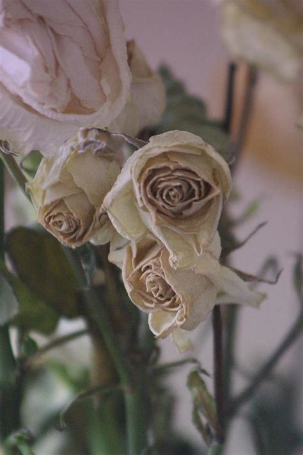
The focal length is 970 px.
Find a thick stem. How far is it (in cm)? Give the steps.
Pixel: (218, 372)
Endpoints: (216, 305), (221, 442)
Size in the image = √((221 − 216)² + (442 − 305)²) = 137 px
Actual size ≈ 3.7 cm
Depth = focal length × actual size / size in the image = 970 × 3.7 / 137 = 26.2 cm
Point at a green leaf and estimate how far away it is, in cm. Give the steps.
Pixel: (190, 115)
Endpoints: (159, 71), (227, 155)
Size in the image = √((227 − 159)² + (155 − 71)²) = 108 px
Actual size ≈ 3.7 cm
Depth = focal length × actual size / size in the image = 970 × 3.7 / 108 = 33.2 cm
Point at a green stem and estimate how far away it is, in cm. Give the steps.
Pixel: (229, 98)
Endpoints: (227, 132), (232, 62)
Size in the image = √((232 − 227)² + (132 − 62)²) = 70 px
Actual size ≈ 2.7 cm
Depth = focal length × actual size / size in the image = 970 × 2.7 / 70 = 37.4 cm
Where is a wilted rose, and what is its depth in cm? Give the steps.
Pixel: (180, 286)
Endpoints: (123, 277), (261, 300)
Size in the image = √((261 − 123)² + (300 − 277)²) = 140 px
Actual size ≈ 3.3 cm
Depth = focal length × actual size / size in the image = 970 × 3.3 / 140 = 22.9 cm
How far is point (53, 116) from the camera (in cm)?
23.0
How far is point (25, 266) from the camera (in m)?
0.299
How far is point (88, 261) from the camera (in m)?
0.256
